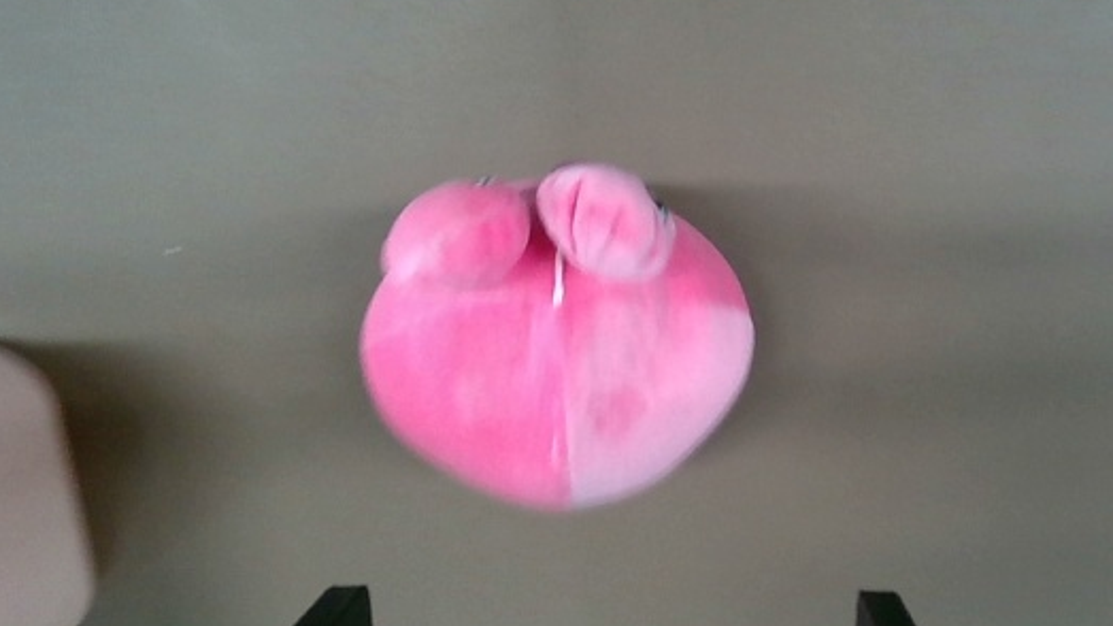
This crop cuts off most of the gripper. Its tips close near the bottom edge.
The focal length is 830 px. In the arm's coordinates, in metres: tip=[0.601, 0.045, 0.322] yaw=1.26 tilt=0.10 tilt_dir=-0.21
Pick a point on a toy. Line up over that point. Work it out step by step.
Toy: pixel (556, 335)
Spot straight below the gripper: (642, 355)
Offset right in the image ~ -0.035 m
Offset up in the image ~ 0.013 m
Image right, in the arm's axes = (cos(yaw), sin(yaw)) = (cos(1.26), sin(1.26)) = (0.306, 0.952)
Image up, in the arm's axes = (-sin(yaw), cos(yaw)) = (-0.952, 0.306)
Move = offset right * image right + offset up * image up = -0.035 * (0.306, 0.952) + 0.013 * (-0.952, 0.306) = (-0.023, -0.029) m
New position = tip + move = (0.601, 0.045) + (-0.023, -0.029) = (0.578, 0.016) m
Distance to move = sqrt((-0.023)**2 + (-0.029)**2) = 0.037 m
Lined up before moving (within 0.02 m)? 0.037 >= 0.02, so no
